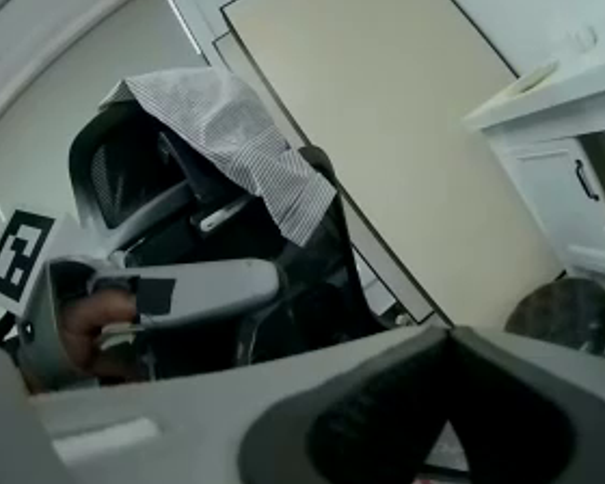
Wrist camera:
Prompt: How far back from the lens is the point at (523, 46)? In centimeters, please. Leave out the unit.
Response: 90.3

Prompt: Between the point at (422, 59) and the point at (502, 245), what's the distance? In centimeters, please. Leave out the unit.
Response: 84.0

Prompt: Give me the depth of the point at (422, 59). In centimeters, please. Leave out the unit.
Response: 113.1

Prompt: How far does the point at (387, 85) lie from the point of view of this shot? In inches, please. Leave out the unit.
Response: 45.9

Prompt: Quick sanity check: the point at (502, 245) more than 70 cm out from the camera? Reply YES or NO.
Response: YES

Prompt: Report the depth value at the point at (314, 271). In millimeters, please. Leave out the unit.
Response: 704

